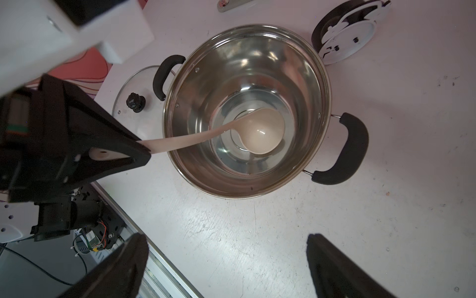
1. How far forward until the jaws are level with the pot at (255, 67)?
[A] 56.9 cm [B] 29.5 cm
B
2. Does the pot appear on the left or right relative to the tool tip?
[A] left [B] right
B
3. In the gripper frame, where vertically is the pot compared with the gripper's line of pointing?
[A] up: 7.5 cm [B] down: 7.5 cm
A
